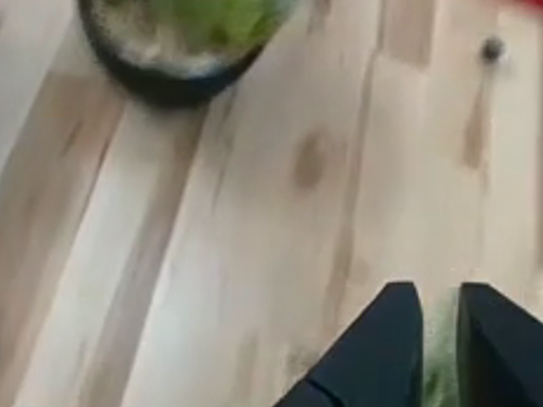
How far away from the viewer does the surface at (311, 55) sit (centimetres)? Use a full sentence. The surface at (311, 55) is at a depth of 49.3 cm.
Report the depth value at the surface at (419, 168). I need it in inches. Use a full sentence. The estimated depth of the surface at (419, 168) from the camera is 18.8 in.
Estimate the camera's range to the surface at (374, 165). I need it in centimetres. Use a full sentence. In camera coordinates, the surface at (374, 165) has a depth of 46.7 cm.
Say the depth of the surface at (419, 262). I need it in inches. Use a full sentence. The distance from the camera to the surface at (419, 262) is 17.5 in.
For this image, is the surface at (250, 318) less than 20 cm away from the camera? no
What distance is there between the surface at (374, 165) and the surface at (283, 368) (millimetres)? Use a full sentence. The Euclidean distance from the surface at (374, 165) to the surface at (283, 368) measures 142 mm.
